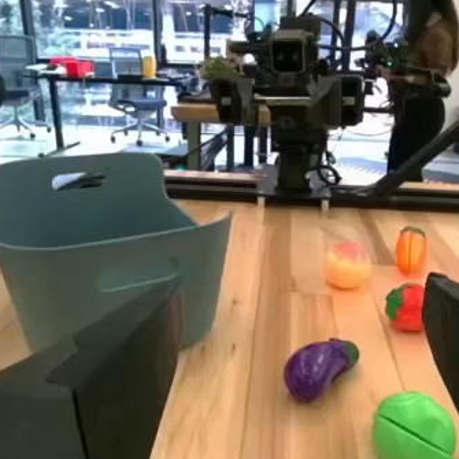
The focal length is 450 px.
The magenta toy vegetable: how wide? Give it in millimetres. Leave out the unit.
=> 32
